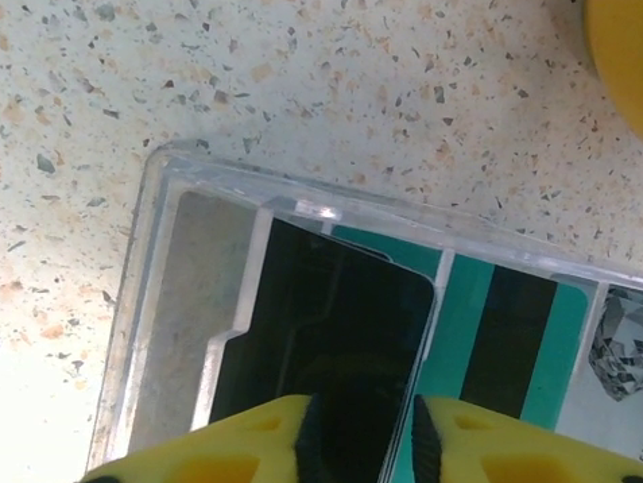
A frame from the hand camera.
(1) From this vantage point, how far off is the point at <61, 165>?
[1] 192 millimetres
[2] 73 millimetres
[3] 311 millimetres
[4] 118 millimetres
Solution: 4
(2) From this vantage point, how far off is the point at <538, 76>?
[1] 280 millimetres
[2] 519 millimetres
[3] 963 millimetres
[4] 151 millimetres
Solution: 4
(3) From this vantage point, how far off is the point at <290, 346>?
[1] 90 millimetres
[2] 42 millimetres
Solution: 1
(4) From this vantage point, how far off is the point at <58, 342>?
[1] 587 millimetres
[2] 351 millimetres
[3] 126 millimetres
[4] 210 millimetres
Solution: 3
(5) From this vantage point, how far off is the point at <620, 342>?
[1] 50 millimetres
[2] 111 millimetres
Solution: 2
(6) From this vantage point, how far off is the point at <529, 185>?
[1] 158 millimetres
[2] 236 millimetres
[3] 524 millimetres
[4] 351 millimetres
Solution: 1
